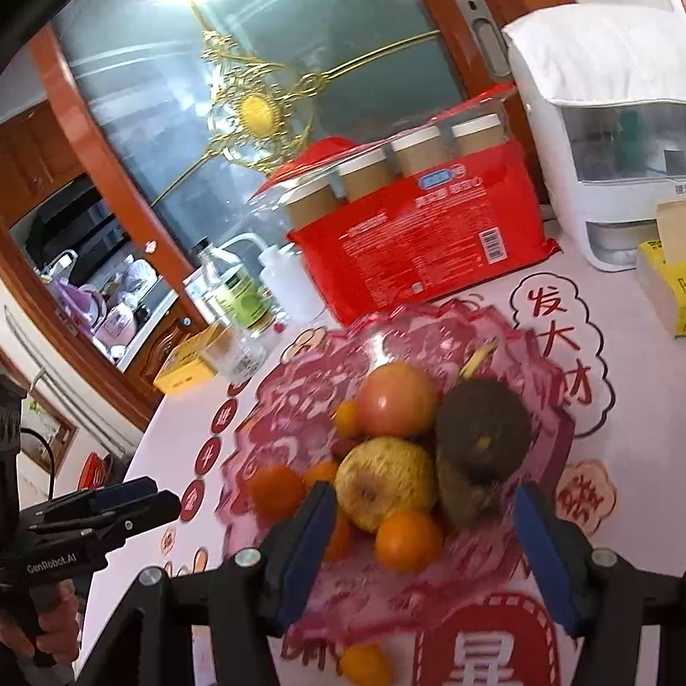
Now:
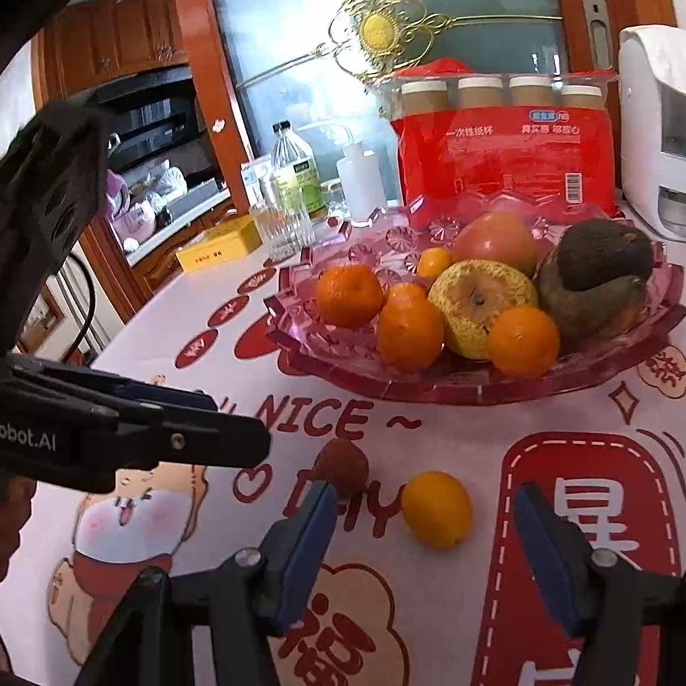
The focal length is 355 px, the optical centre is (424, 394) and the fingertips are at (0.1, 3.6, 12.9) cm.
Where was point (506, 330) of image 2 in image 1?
[387, 541]
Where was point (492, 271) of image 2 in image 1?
[374, 469]
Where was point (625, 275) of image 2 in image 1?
[487, 477]
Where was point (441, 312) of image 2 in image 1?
[344, 509]
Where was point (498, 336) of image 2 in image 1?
[381, 546]
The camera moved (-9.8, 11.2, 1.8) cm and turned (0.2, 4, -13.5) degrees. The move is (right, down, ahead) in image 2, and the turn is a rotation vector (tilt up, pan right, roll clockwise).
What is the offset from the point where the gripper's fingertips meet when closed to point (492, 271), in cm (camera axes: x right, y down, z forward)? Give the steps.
Same point in image 1: (374, 469)
Lens distortion: small
Corrected for the turn = (374, 469) rotated by (-0.2, -4, 13.5) degrees = (332, 454)
Shift in y = 454 - 271 = 183 px
Pixels from centre = 454 - 394 = 60 px
Depth = (focal length · move down - pixels from centre · move ahead) / shift = (355 · 11.2 - 60 · 1.8) / 183 = (3976 - 108) / 183 = 3868 / 183 = 21.1 cm
Right of the camera ≈ 4.3 cm
Down from the camera ≈ -7.7 cm
Offset = (right, down, depth) - fingertips = (4.3, -7.7, 21.1) - (0.1, 3.6, 12.9) = (4.2, -11.3, 8.2) cm
Would closing now pinch that exact spot? no
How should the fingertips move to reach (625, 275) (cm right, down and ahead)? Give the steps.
Same point in image 1: (487, 477)
Lens distortion: too large to triangulate
Estimated depth ≈ 15.9 cm
Right of the camera ≈ 10.7 cm
Down from the camera ≈ -6.4 cm
Offset = (right, down, depth) - fingertips = (10.7, -6.4, 15.9) - (0.1, 3.6, 12.9) = (10.6, -10.0, 3.0) cm
Would closing now pinch that exact spot? no
